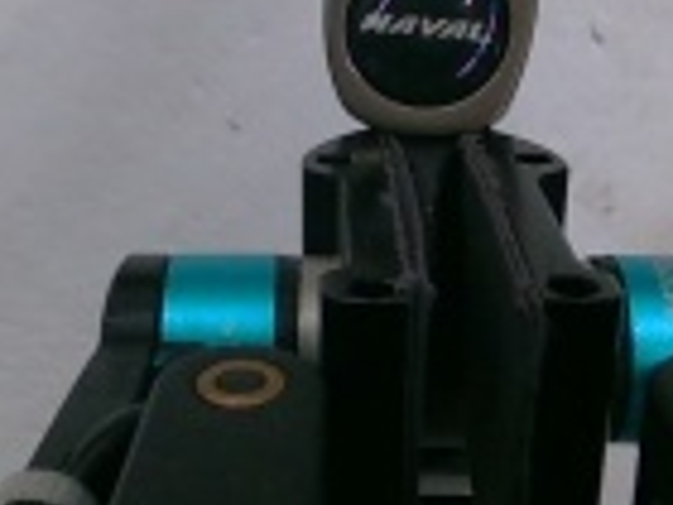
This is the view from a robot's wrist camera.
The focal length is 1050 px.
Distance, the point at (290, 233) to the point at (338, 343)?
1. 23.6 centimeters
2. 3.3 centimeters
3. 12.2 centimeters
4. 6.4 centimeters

3. 12.2 centimeters

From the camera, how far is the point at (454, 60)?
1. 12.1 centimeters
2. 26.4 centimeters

1. 12.1 centimeters

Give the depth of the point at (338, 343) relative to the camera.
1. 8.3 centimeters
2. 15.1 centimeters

1. 8.3 centimeters

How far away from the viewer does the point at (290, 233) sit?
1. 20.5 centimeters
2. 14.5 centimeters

1. 20.5 centimeters

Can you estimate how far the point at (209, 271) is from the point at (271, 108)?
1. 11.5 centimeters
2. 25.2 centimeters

1. 11.5 centimeters

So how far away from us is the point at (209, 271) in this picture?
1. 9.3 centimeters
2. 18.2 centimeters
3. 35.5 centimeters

1. 9.3 centimeters

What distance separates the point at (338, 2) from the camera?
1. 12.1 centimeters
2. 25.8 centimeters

1. 12.1 centimeters

